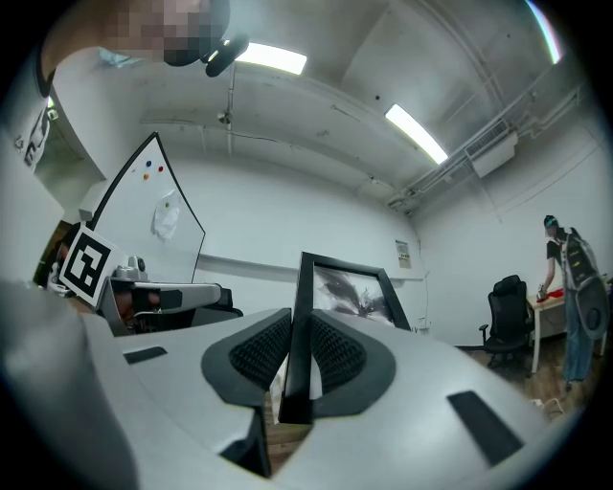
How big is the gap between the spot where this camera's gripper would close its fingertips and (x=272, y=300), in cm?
166.2

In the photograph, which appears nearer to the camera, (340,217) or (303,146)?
(303,146)

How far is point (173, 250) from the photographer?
80.6cm

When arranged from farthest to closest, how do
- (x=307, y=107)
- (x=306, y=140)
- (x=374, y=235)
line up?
(x=374, y=235) > (x=306, y=140) > (x=307, y=107)

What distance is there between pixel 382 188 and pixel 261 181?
7.184ft

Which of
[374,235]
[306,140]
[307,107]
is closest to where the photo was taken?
[307,107]

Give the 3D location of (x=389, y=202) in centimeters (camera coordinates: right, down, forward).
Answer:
(175.8, -78.4, 268.8)

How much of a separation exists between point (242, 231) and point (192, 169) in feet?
4.054

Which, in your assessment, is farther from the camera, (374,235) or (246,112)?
(374,235)

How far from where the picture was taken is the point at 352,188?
253.5 cm

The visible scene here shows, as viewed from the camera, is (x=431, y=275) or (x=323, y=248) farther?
(x=431, y=275)

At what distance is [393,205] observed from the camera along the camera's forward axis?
277.3 cm

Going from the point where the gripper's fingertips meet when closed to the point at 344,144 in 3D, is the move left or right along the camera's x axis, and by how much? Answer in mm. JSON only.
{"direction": "right", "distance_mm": 630}

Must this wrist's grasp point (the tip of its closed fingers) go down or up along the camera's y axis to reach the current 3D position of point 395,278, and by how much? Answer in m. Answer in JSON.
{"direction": "down", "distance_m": 0.649}

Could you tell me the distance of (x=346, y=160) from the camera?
81.55 inches

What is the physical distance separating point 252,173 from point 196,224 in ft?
3.782

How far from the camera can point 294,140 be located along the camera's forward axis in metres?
1.858

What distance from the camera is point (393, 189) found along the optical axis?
234.0cm

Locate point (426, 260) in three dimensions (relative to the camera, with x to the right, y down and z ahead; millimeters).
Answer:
(2599, 436, 2518)

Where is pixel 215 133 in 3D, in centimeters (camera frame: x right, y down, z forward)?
(-126.1, -151.4, 157.6)

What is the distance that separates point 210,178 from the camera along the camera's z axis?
5.478ft

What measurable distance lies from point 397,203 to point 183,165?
3883 millimetres

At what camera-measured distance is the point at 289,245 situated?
1738 millimetres

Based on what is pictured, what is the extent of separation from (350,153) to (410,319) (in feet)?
10.209

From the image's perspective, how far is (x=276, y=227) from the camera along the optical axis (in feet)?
5.783

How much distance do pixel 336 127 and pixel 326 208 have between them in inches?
47.32

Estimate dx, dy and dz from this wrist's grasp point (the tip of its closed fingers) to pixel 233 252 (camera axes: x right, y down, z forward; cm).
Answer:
(-76.7, 7.7, 137.5)
